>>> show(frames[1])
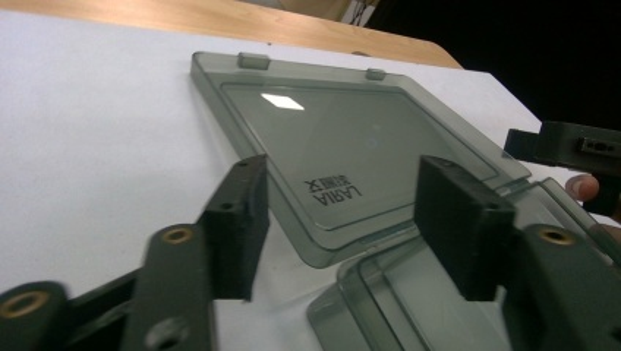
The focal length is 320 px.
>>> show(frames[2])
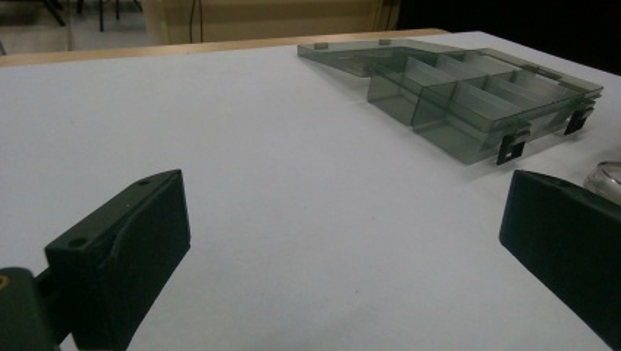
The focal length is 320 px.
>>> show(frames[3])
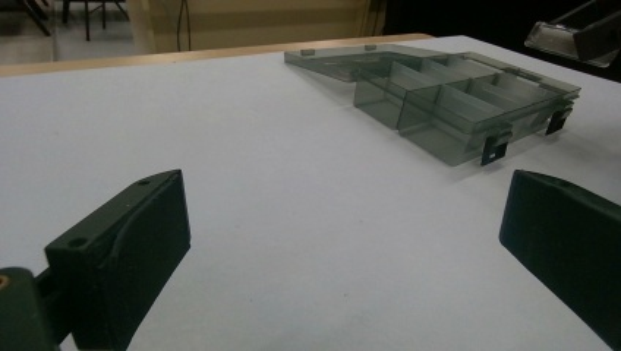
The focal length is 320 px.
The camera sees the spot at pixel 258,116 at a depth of 11.5 in.
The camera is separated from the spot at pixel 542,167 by 10.7 in.
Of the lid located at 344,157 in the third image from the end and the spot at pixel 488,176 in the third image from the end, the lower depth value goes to the lid located at 344,157 in the third image from the end.
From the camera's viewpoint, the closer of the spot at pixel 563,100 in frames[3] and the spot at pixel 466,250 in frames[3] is the spot at pixel 466,250 in frames[3].
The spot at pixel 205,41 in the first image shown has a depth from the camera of 8.2 in.
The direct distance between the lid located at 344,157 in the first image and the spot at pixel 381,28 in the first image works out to 51.1 in.
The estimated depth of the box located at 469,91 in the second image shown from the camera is 10.9 in.
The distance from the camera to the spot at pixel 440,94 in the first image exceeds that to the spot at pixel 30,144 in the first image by 8.6 in.
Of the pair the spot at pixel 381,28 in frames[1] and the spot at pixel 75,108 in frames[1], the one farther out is the spot at pixel 381,28 in frames[1].
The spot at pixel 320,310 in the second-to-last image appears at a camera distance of 5.6 in.
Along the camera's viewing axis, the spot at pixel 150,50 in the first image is 7.0 in out.
